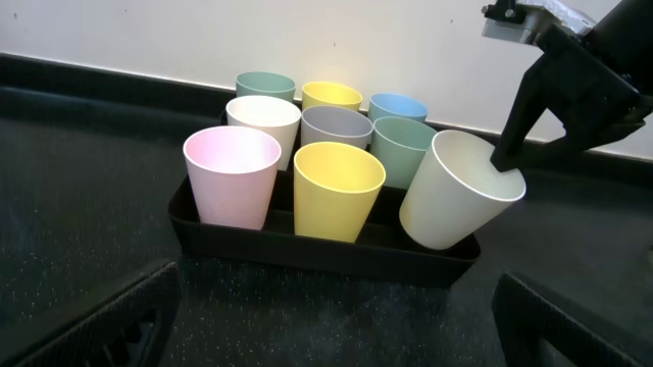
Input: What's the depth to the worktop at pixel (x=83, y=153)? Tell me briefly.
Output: Roughly 0.387 meters from the viewpoint.
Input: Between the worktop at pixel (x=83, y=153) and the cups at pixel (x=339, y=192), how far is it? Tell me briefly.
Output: Just about 0.329 meters.
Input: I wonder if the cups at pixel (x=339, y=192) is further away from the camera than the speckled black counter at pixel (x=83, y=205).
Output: no
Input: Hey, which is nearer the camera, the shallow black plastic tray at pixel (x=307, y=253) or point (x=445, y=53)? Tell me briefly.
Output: That would be the shallow black plastic tray at pixel (x=307, y=253).
